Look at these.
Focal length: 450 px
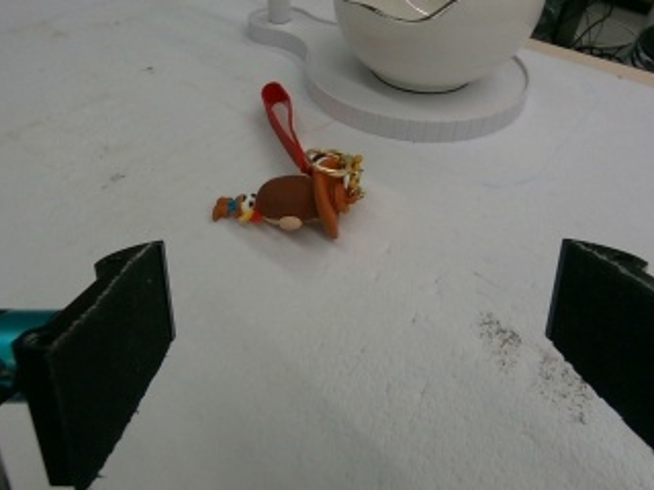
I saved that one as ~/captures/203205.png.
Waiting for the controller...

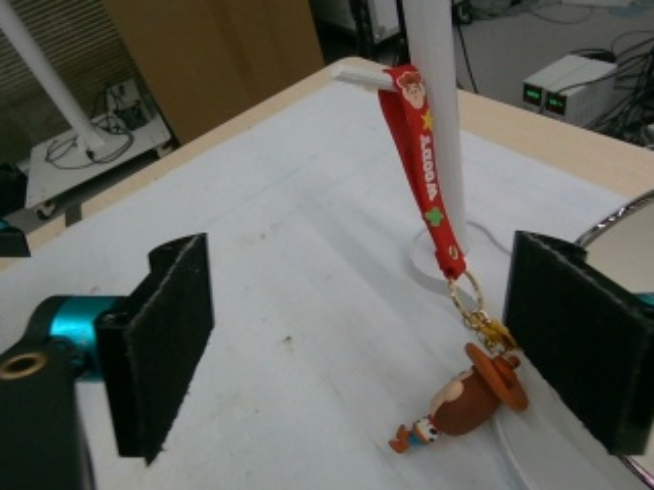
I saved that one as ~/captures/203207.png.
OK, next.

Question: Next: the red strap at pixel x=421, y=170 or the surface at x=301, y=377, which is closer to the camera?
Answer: the red strap at pixel x=421, y=170

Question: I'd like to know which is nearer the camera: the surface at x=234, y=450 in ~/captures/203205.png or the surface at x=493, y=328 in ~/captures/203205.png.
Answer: the surface at x=234, y=450 in ~/captures/203205.png

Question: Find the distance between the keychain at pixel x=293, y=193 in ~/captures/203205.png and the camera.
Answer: 220 mm

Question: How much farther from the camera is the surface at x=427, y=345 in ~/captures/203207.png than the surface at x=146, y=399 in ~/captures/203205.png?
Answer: 105 mm

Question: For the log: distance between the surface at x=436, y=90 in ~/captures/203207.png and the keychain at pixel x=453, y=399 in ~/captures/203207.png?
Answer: 148 mm

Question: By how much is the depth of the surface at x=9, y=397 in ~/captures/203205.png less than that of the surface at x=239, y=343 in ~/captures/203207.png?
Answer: 248 mm

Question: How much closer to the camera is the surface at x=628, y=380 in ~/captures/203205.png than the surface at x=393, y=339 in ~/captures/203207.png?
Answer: 201 mm

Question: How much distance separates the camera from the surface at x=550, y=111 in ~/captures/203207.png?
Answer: 1276 mm

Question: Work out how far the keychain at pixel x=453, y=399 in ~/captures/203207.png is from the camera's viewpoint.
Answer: 211 mm

